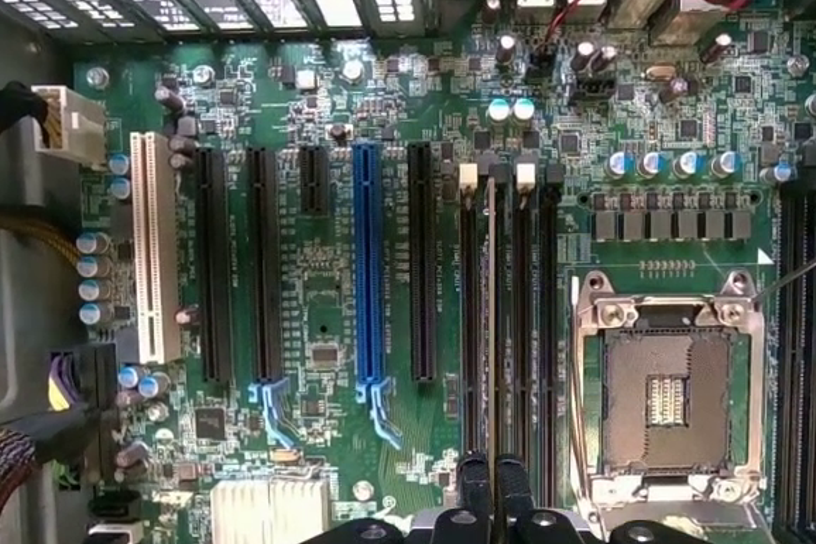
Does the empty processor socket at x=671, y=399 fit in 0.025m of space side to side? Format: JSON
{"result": false}

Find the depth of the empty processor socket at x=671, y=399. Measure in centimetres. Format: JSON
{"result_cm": 21.8}

